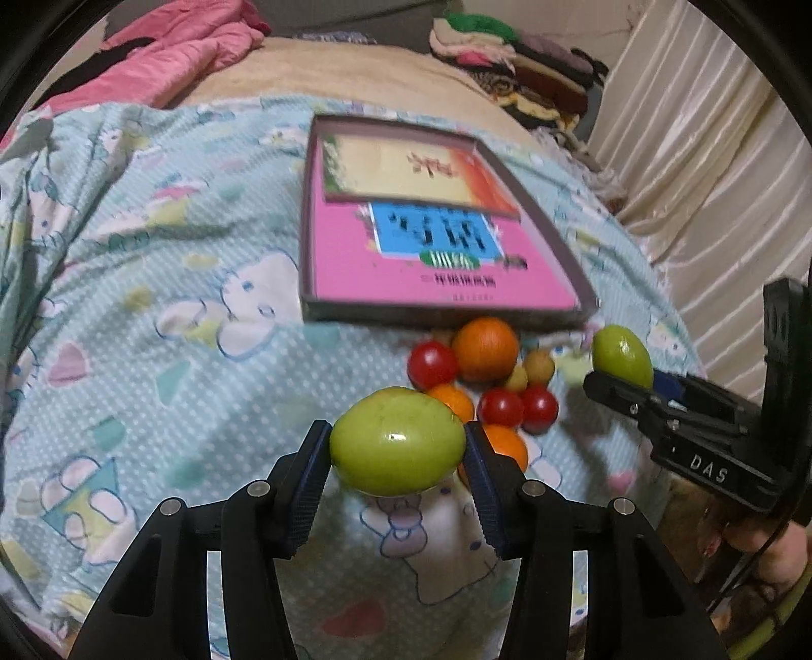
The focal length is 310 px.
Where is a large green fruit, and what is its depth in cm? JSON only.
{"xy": [399, 440], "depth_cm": 10.0}
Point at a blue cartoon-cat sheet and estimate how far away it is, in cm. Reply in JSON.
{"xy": [159, 351], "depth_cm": 14.2}
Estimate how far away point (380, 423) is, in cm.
10.4
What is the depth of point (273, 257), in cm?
20.0
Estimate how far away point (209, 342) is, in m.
0.14
